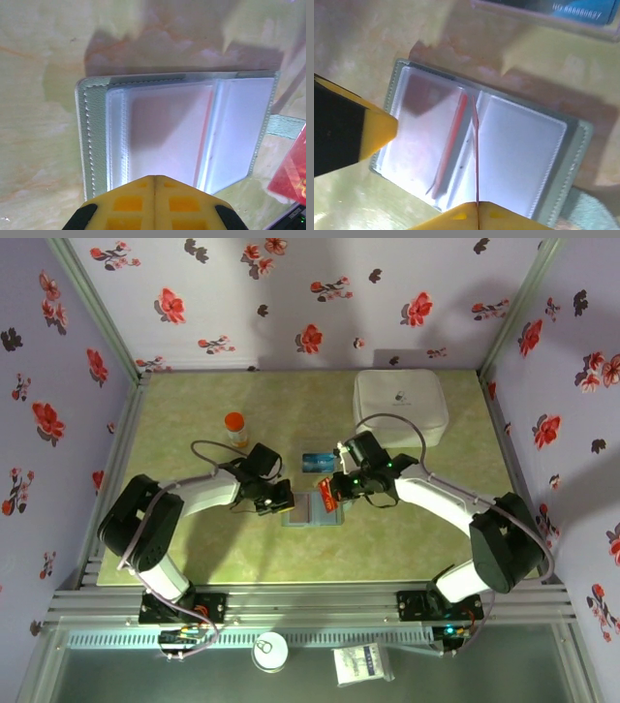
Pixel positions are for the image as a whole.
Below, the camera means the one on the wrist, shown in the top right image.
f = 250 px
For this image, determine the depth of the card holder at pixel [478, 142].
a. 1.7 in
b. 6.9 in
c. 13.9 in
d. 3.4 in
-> b. 6.9 in
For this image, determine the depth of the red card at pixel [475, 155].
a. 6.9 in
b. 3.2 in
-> a. 6.9 in
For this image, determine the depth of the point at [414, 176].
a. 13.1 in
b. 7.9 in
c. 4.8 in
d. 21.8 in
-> b. 7.9 in
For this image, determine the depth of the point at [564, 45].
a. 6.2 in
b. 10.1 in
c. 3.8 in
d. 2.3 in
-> a. 6.2 in
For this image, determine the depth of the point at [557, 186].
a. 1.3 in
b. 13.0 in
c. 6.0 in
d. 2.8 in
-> c. 6.0 in
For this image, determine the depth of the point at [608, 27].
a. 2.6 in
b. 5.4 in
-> b. 5.4 in
